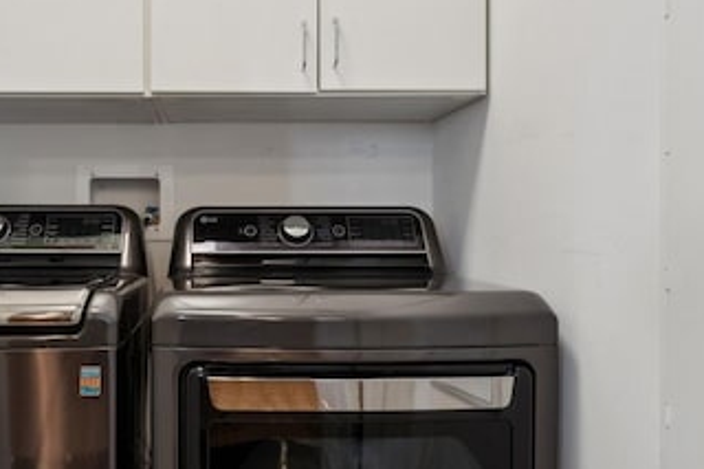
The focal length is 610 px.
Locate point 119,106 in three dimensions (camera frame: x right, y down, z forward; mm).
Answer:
(-526, -288, 1302)

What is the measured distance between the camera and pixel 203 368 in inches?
36.4

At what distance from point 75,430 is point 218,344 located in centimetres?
25

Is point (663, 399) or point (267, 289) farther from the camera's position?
point (267, 289)

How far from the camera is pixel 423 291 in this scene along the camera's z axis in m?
1.07

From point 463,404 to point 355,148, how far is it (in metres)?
0.80

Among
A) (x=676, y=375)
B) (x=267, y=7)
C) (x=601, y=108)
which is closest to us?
(x=676, y=375)

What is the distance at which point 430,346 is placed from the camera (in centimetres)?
100

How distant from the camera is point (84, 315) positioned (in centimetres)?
85

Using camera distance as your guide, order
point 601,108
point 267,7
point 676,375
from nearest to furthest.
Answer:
point 676,375, point 601,108, point 267,7

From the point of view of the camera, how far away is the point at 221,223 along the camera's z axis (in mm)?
1369

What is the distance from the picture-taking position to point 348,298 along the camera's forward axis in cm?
100

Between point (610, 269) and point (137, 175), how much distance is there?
3.51 ft

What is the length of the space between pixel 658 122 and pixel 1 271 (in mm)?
1226

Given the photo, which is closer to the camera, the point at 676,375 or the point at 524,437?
the point at 676,375

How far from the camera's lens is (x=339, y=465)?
979mm

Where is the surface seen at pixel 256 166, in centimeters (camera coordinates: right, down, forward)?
(-26, -18, 158)

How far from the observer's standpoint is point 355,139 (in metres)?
1.63

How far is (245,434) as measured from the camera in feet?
3.10

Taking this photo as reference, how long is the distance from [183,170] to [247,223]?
280 mm

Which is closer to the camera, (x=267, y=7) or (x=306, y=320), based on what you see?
(x=306, y=320)

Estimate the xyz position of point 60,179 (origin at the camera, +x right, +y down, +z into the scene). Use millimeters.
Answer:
(-753, -143, 1456)

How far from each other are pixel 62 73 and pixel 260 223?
0.53 metres
